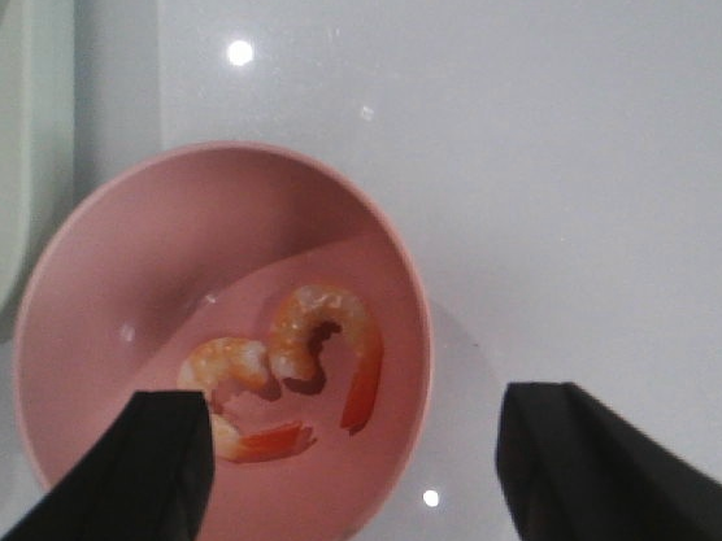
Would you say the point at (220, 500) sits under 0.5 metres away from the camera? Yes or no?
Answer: Yes.
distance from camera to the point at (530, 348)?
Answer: 0.239 metres.
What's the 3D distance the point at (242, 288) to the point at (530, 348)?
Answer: 0.110 metres.
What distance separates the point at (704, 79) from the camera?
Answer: 0.243 metres.
